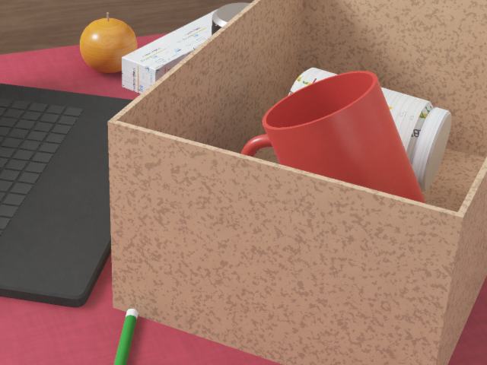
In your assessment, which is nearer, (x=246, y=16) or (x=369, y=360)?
(x=369, y=360)

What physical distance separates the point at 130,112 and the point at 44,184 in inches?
8.98

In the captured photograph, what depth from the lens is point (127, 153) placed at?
76.5 cm

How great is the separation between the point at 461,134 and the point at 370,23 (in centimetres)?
14.4

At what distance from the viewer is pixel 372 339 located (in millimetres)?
752

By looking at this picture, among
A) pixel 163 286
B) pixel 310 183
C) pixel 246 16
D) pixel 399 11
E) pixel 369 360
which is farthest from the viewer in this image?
pixel 399 11

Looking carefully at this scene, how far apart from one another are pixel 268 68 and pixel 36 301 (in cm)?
33.3

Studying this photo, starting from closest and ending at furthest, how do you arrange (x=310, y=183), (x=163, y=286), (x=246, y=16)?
(x=310, y=183) < (x=163, y=286) < (x=246, y=16)

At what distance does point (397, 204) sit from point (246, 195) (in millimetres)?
109

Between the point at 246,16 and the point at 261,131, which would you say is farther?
the point at 261,131

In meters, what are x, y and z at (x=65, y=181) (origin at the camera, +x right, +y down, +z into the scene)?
(-0.165, -0.001, 0.983)

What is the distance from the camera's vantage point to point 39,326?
2.709 ft

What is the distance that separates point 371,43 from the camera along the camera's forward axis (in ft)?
3.488

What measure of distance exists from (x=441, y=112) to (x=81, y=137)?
1.201ft

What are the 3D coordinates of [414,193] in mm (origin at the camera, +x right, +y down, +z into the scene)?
(128, 8, 797)

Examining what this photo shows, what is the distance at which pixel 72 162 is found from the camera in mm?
1012

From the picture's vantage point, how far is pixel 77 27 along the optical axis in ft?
4.728

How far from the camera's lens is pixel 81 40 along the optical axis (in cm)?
118.2

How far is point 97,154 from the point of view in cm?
102.6

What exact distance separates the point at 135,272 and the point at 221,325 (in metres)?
0.078

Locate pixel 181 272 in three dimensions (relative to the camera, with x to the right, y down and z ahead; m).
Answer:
(-0.047, 0.068, 0.799)

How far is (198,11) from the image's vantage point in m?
1.500
